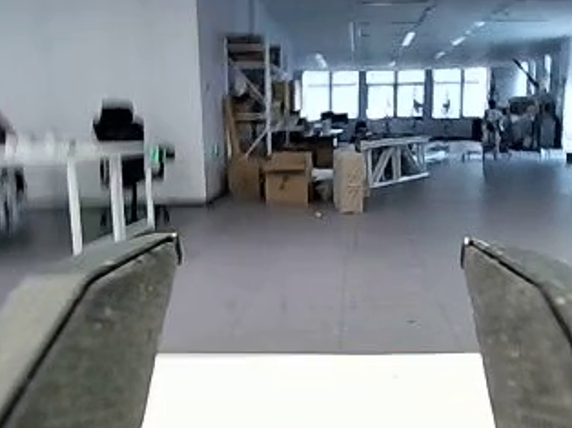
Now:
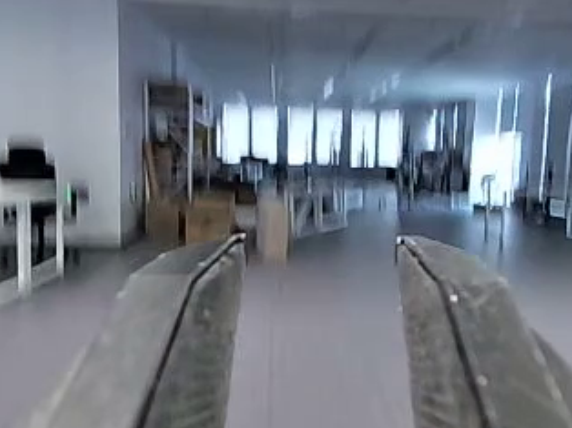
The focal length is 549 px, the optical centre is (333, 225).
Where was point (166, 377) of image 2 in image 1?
on the gripper
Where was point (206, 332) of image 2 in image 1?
on the gripper
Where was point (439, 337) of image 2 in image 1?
on the gripper
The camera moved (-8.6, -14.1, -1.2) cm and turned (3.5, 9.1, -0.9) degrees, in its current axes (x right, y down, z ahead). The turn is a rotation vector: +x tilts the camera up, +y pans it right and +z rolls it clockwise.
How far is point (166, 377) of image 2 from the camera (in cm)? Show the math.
Same point in image 1: it moves with the camera, so can't triangulate
Depth: about 6.2 cm
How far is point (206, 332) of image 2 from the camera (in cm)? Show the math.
Same point in image 1: it moves with the camera, so can't triangulate
Depth: about 7.3 cm
